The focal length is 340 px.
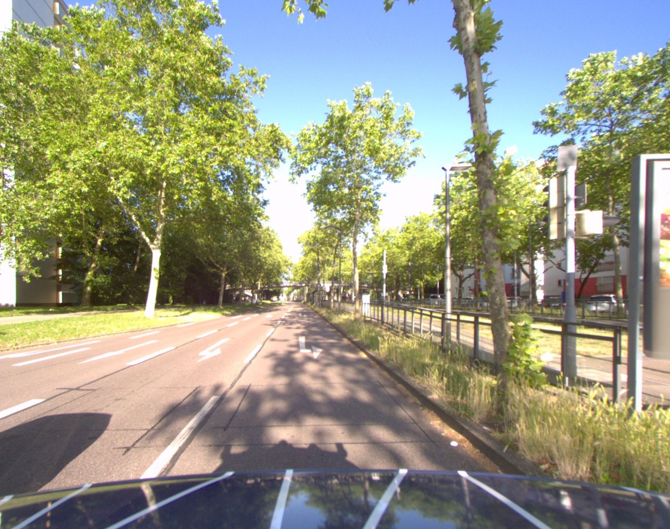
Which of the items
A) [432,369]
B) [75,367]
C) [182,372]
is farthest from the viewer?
[75,367]

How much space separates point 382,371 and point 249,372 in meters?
2.97

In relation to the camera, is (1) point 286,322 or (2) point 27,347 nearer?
(2) point 27,347

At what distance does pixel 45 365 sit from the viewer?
8.07 metres

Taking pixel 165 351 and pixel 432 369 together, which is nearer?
pixel 432 369

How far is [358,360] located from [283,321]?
15.7 meters

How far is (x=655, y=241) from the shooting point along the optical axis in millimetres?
3663

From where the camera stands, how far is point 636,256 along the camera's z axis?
12.2 feet

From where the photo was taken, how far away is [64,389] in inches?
231

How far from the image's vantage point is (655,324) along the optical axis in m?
3.58

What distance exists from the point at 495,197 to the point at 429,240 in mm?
38077

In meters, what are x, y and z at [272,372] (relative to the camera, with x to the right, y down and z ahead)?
(-1.49, 2.46, 7.32)

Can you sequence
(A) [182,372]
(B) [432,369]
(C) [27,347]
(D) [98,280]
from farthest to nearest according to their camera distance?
(D) [98,280] > (C) [27,347] > (A) [182,372] > (B) [432,369]

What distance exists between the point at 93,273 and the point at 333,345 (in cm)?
2878

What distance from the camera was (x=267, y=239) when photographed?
3998cm

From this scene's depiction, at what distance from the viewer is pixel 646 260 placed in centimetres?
366

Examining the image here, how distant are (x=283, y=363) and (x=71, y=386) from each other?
468cm

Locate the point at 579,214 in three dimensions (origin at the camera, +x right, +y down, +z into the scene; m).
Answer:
(3.86, -0.76, 6.20)

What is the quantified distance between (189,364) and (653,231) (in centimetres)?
885

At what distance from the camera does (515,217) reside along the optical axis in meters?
4.69

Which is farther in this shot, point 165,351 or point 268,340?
point 268,340

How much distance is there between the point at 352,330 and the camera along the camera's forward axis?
13.0m

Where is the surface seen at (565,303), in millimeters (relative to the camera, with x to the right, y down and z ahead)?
(3728, 685, 6136)
